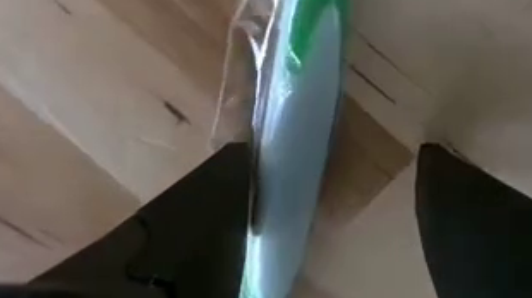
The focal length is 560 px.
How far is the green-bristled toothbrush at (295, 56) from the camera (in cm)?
10.1
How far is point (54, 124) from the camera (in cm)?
11.2
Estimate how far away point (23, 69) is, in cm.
11.0
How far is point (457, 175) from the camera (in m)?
0.090
